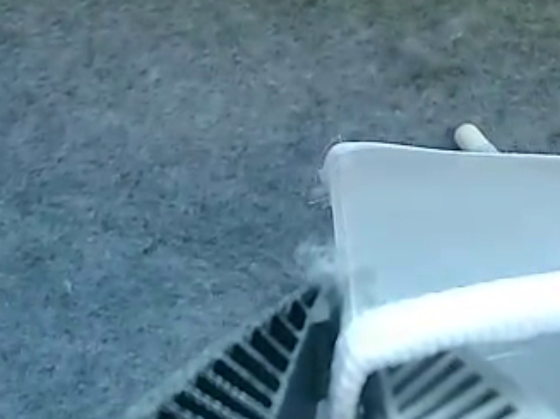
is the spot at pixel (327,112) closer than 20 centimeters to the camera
No.
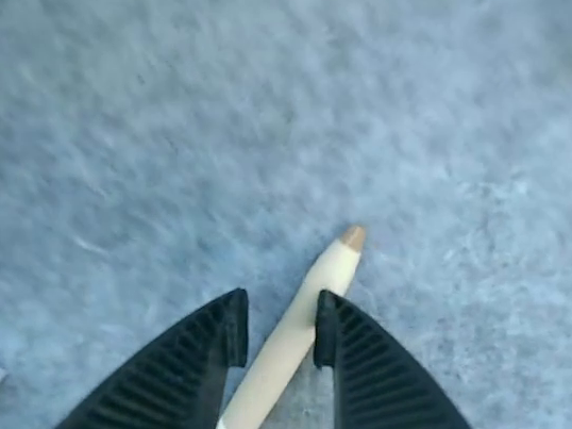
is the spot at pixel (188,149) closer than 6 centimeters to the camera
No.
